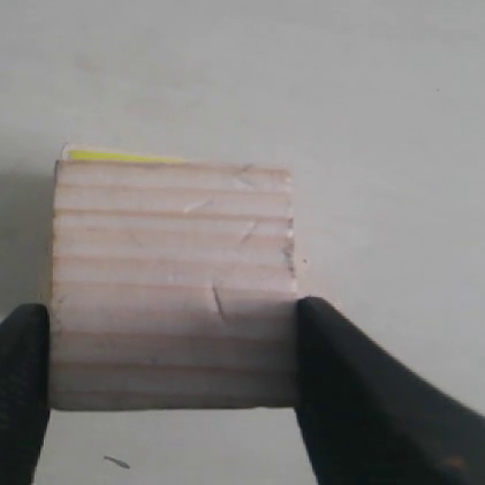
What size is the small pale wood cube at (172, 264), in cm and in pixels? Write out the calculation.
Physical size: about 4.5 cm
Endpoints: (172, 164), (172, 407)
Apparent size = 407 - 164 = 243 px
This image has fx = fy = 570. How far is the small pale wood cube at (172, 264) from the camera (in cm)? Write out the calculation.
Depth = focal length * physical size / apparent size = 570 * 4.5 / 243 = 10.6 cm
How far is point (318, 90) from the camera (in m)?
0.325
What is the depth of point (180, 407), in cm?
10.3
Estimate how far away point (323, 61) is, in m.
0.328
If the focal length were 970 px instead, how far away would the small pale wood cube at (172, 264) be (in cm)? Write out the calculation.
Depth = focal length * physical size / apparent size = 970 * 4.5 / 243 = 18.0 cm
